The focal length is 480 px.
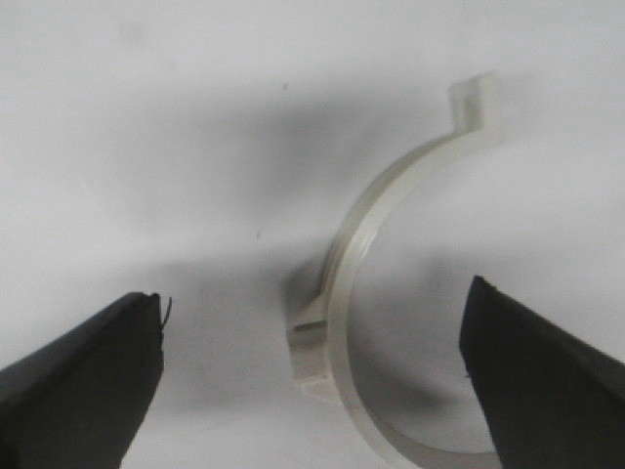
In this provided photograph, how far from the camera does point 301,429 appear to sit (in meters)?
0.164

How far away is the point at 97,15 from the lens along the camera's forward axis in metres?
0.142

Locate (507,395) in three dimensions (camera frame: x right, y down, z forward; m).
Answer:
(0.038, 0.036, 0.094)

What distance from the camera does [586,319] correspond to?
174mm

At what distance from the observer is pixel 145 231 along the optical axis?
15.1 cm

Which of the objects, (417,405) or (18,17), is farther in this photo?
(417,405)

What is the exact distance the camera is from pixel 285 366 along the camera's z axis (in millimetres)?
161

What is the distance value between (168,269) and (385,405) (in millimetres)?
85

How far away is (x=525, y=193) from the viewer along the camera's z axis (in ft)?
0.545

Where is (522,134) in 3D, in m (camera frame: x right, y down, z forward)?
(0.071, -0.027, 0.163)

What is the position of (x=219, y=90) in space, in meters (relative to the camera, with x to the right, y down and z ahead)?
(-0.029, -0.038, 0.149)

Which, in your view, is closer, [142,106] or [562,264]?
[142,106]

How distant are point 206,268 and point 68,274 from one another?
1.63 inches

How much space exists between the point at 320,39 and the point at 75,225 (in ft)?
0.312

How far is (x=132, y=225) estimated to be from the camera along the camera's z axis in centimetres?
15.0

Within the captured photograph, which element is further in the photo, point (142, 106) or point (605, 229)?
point (605, 229)

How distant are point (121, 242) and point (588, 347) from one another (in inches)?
5.01

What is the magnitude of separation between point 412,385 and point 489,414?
0.066 metres

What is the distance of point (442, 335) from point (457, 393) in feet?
0.069

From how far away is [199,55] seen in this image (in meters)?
0.147

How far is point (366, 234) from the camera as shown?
5.62 inches
